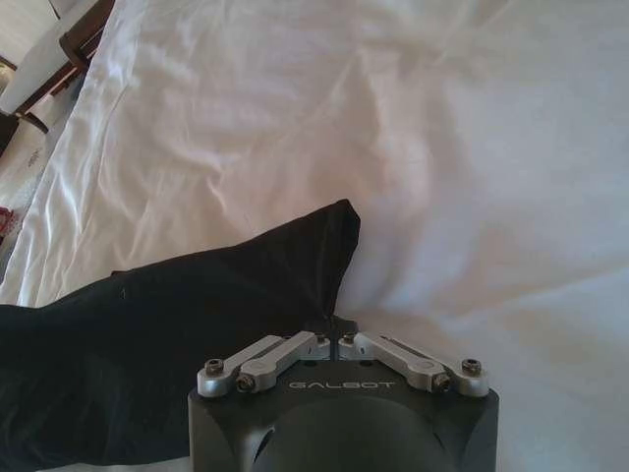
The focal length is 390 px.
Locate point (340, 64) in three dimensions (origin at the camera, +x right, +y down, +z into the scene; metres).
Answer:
(0.029, -0.166, 0.364)

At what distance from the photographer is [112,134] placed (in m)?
0.569

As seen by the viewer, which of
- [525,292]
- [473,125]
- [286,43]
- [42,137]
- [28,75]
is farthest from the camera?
[42,137]

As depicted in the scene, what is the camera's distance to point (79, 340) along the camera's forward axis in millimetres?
320

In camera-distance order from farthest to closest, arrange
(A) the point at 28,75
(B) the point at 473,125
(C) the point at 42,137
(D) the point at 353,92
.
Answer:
(C) the point at 42,137
(A) the point at 28,75
(D) the point at 353,92
(B) the point at 473,125

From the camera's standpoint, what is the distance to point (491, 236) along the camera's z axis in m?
0.209

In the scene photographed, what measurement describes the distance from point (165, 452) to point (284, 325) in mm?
122

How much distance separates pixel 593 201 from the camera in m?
0.183

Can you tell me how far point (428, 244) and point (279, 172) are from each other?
0.519 feet

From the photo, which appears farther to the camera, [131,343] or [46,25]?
[46,25]

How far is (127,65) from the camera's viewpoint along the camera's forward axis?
0.697 m

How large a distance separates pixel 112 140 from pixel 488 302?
1.819 ft

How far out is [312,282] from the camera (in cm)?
24.0

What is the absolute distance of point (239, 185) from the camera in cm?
36.2

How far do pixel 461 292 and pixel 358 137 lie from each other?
153 millimetres

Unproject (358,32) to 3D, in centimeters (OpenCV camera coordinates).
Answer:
(4.6, -19.9, 36.7)

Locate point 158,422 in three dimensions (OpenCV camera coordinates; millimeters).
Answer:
(-103, 125, 261)

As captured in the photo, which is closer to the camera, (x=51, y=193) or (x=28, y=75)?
(x=51, y=193)

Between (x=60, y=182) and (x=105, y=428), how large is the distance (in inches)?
20.39

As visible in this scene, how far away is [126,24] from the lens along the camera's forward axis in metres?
0.851

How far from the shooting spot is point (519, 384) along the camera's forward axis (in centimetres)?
17.5

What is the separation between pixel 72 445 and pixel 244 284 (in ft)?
0.601
